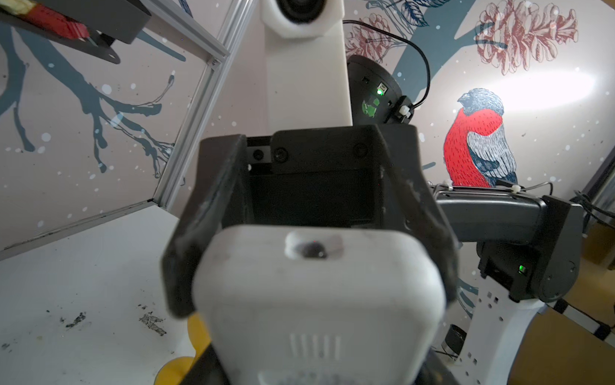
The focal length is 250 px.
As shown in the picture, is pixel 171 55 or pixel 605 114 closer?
pixel 171 55

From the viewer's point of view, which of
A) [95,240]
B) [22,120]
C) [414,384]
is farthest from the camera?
[95,240]

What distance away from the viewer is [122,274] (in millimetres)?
452

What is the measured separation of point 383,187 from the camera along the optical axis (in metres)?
0.101

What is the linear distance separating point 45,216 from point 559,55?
1.130 meters

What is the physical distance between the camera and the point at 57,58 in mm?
357

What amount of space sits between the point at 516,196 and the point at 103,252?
647 millimetres

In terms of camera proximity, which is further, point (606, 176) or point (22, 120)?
point (606, 176)

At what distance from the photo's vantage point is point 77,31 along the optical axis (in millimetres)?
211

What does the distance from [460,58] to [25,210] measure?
0.910 m

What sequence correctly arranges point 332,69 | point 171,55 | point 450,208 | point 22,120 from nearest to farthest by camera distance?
point 332,69, point 450,208, point 22,120, point 171,55

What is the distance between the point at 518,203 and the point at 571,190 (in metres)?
0.587

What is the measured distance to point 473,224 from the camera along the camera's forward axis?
26.4 cm

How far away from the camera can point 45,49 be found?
0.340 metres

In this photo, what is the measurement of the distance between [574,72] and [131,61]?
3.215 ft

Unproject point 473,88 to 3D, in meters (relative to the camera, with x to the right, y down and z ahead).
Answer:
(0.416, -0.244, 0.601)

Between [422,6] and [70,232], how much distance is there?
2.851ft

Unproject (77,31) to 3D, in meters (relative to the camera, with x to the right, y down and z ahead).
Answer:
(-0.192, -0.127, 0.212)

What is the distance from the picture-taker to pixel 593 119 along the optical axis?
23.38 inches

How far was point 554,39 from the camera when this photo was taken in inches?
22.15

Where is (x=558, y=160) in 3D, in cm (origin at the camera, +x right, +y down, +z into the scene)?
(65.2, -7.8, 62.1)

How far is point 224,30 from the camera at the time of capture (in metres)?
0.623
